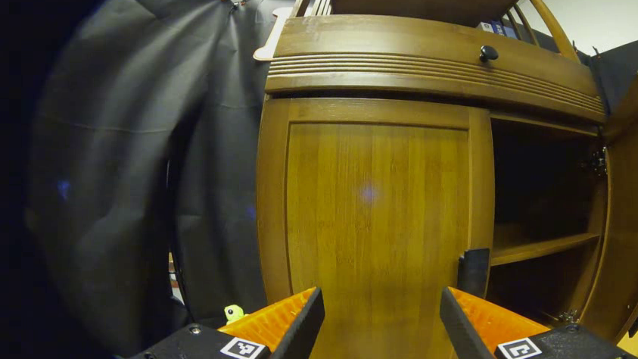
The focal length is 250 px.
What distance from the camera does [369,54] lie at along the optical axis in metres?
0.240

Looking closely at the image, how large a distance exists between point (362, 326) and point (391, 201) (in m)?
0.171

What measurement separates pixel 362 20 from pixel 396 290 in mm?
374

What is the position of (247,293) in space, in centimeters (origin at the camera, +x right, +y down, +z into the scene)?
(-22.9, 36.2, 61.1)

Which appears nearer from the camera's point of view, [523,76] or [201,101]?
[523,76]

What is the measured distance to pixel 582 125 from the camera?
19.3 cm

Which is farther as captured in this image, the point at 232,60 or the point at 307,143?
the point at 232,60

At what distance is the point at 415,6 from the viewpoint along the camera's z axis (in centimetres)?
48.7

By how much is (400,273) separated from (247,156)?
0.540m

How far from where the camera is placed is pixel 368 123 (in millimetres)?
237

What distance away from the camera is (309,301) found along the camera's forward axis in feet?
0.418

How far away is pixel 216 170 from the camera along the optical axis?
2.082ft

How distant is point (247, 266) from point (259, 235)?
17.98 inches

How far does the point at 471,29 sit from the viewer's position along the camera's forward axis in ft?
0.743

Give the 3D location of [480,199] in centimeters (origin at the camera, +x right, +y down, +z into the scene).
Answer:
(16.9, 2.5, 21.4)

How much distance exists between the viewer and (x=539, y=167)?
408 millimetres

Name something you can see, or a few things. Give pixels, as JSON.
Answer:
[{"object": "wooden shelf", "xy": [539, 247]}]
